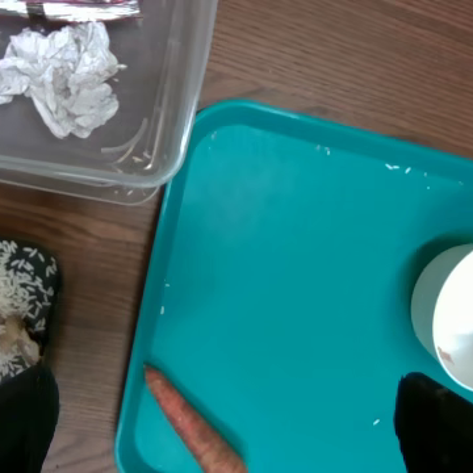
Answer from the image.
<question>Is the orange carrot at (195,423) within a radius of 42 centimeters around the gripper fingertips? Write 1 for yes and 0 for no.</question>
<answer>1</answer>
